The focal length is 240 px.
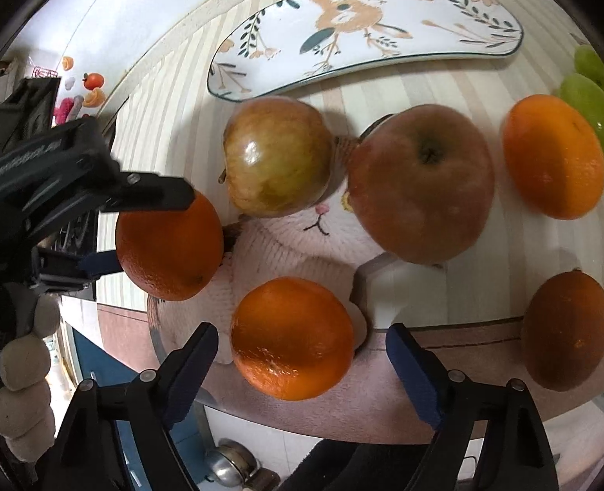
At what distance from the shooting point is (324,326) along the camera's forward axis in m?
0.093

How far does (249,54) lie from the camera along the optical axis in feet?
0.577

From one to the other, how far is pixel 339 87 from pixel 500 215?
0.426 feet

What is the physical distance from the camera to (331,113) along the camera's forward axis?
143mm

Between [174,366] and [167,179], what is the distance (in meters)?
0.082

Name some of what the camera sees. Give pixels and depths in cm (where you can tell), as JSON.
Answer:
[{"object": "white painted plate", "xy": [366, 37]}, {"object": "pink cat-face mat", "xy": [303, 245], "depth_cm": 14.1}]

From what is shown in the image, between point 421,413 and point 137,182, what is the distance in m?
0.140

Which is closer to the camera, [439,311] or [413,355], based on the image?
[413,355]

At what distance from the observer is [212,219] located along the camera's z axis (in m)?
0.143

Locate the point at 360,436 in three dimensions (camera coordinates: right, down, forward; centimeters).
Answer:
(3.7, 11.5, 11.1)

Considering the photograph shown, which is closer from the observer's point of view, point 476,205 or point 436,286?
point 476,205

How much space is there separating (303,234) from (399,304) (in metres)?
0.067

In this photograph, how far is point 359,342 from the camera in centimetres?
11.9

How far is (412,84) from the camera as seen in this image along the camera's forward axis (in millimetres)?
119

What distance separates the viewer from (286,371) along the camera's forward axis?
0.090 metres

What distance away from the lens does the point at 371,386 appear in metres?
0.114

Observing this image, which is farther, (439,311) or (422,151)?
(439,311)

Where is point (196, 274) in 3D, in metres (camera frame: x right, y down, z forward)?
(-0.063, 0.017, 0.134)
